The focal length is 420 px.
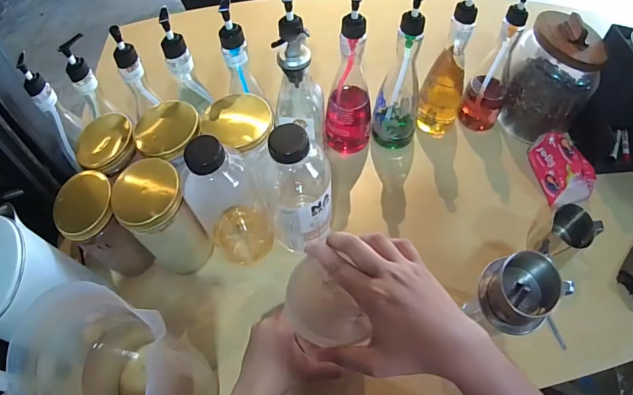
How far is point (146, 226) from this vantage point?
451 mm

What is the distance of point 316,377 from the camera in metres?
0.45

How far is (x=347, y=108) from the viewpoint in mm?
592

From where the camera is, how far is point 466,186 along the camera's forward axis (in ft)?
2.10

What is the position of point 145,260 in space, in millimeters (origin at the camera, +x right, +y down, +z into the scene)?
(-255, 88, 585)

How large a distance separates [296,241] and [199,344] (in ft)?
0.65

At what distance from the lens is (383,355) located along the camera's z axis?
0.31 meters

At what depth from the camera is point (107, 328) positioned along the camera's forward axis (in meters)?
0.43

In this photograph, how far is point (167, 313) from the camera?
0.54 m

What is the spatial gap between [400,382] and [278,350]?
0.573 feet

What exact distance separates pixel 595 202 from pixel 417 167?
0.32m

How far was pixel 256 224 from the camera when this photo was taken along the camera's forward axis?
60.2 centimetres

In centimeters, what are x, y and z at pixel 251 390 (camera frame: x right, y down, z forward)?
(-7.5, 21.2, 42.8)

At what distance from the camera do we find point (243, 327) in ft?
1.79

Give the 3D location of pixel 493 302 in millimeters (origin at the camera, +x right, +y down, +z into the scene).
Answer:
(196, 114, 425)
